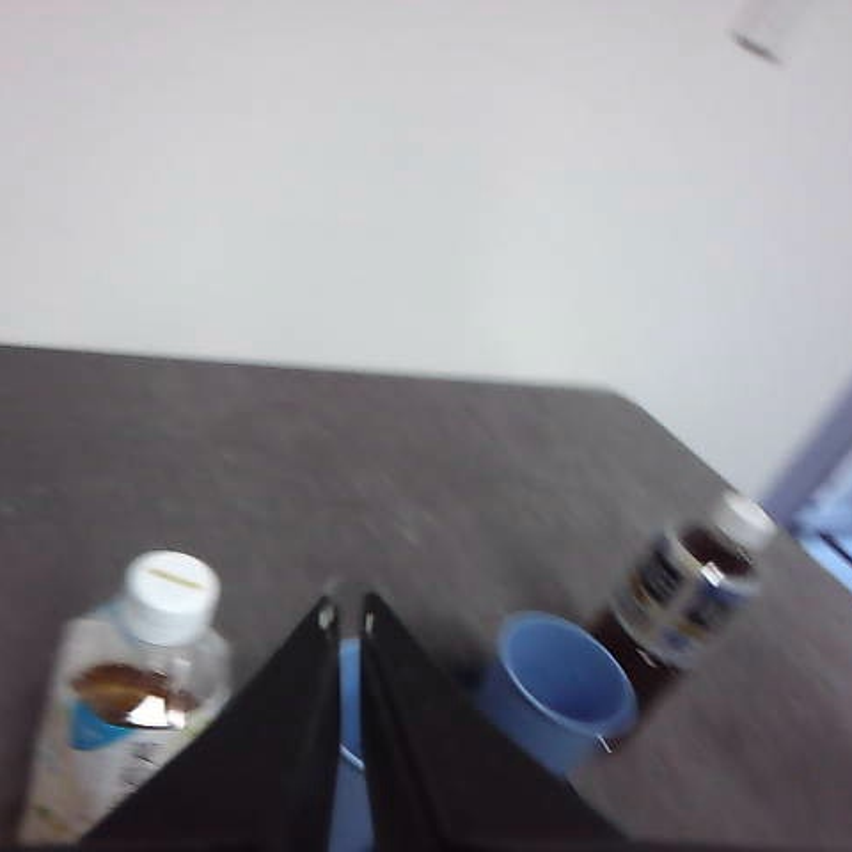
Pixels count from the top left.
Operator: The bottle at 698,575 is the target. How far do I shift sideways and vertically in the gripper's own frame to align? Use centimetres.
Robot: 21.8 to the right; 19.5 down
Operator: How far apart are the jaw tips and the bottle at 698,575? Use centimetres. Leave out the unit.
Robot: 44.7
